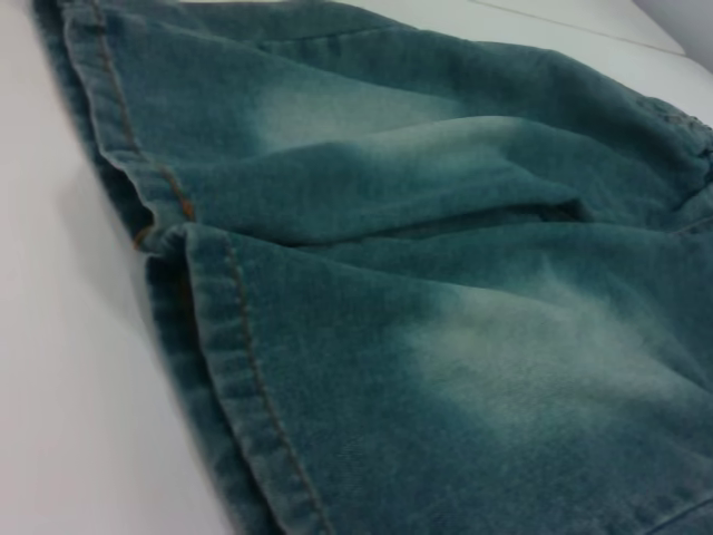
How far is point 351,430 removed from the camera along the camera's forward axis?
238 mm

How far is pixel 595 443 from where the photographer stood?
0.286m

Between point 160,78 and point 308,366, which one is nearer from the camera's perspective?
point 308,366

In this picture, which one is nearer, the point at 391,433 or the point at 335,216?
the point at 391,433

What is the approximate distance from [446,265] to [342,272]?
66 millimetres

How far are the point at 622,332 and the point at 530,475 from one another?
0.414ft

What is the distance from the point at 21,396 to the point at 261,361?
0.247 ft

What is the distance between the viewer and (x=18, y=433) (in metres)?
0.192

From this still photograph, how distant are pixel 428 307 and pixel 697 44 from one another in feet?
2.897

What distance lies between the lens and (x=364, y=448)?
23.6 centimetres

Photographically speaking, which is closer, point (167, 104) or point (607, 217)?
point (167, 104)

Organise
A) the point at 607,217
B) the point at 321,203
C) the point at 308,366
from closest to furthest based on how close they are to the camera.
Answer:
the point at 308,366 < the point at 321,203 < the point at 607,217

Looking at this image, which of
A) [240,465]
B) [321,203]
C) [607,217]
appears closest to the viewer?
[240,465]

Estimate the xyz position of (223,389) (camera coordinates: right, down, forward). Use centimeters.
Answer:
(-4.2, 4.0, 22.7)

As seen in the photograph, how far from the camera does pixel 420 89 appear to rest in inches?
17.17

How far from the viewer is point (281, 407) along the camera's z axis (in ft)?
0.760

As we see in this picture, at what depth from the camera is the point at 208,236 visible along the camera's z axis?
0.787 feet

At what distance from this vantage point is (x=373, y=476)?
23.0 centimetres

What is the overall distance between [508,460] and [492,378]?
0.036 metres

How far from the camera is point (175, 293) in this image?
24.4 centimetres

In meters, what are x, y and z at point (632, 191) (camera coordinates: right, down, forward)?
(0.200, -0.057, 0.485)

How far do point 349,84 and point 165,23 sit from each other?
0.106m

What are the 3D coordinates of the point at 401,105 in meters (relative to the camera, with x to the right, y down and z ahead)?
(0.031, -0.100, 0.410)
